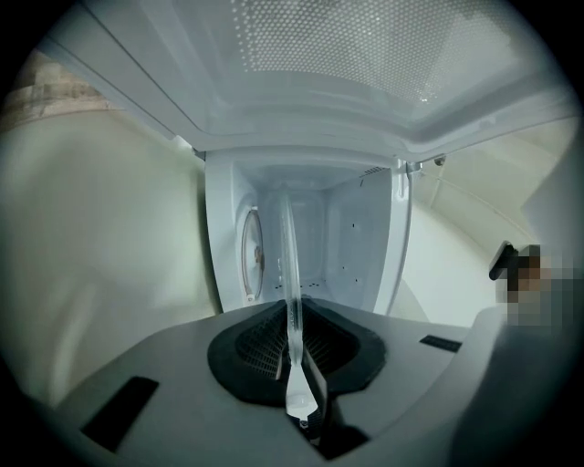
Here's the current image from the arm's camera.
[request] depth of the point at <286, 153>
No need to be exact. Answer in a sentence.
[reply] The depth of the point at <286, 153> is 13 centimetres.
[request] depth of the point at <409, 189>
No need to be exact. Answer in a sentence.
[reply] The depth of the point at <409, 189> is 13 centimetres.
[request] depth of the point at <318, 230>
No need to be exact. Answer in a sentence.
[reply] The depth of the point at <318, 230> is 33 centimetres.
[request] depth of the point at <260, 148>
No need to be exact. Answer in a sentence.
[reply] The depth of the point at <260, 148> is 13 centimetres.
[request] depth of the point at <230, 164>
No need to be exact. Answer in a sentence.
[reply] The depth of the point at <230, 164> is 13 centimetres.
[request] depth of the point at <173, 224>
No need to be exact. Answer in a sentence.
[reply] The depth of the point at <173, 224> is 12 centimetres.
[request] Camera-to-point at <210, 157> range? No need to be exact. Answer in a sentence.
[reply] The point at <210, 157> lies at roughly 13 centimetres from the camera.
